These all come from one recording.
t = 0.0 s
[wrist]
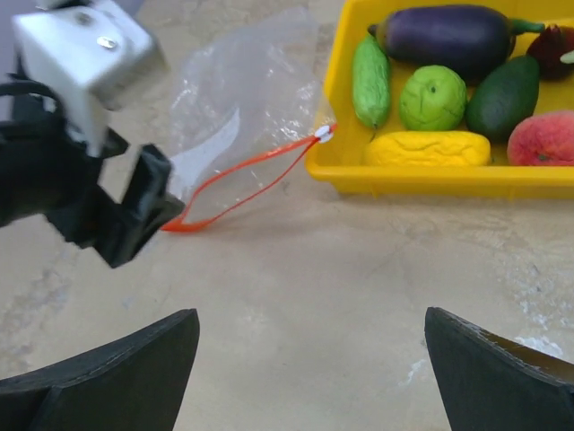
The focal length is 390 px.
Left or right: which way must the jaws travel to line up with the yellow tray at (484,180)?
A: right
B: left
A
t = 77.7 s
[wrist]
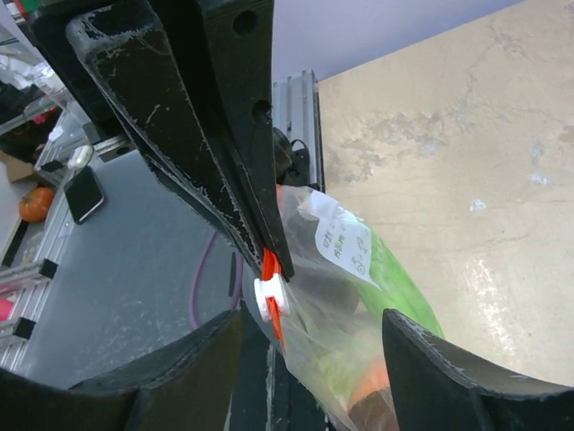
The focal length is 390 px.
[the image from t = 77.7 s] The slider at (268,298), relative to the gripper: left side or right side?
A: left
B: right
A
